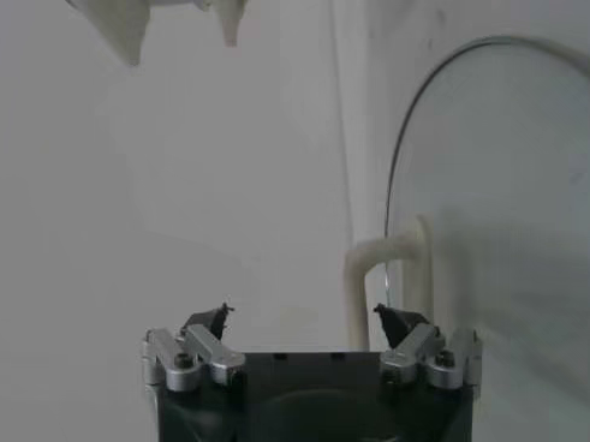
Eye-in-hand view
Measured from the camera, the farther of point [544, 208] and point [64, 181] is point [64, 181].
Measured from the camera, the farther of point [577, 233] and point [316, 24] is point [316, 24].
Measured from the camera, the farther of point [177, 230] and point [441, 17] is point [177, 230].
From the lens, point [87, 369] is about 495 millimeters away.
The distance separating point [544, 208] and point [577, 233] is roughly 17 millimeters.
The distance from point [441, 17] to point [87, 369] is 537 millimeters.
